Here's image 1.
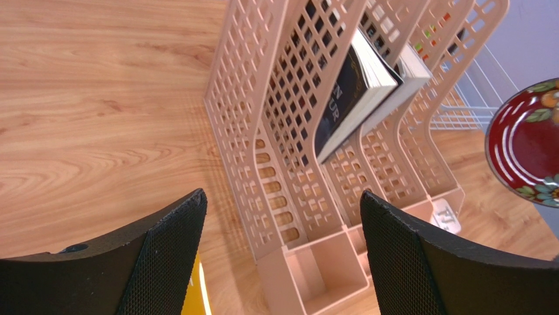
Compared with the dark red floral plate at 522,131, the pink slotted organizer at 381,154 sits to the left in the photo.
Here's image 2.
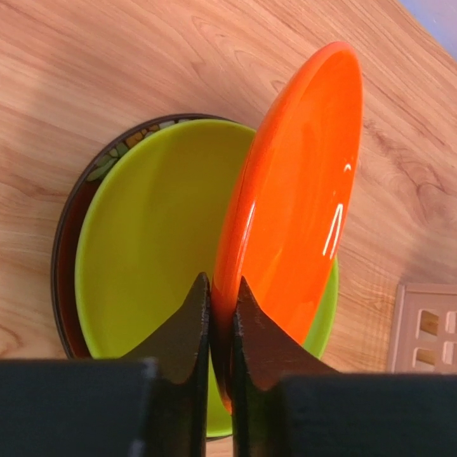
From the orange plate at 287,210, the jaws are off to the left as seen in the photo.
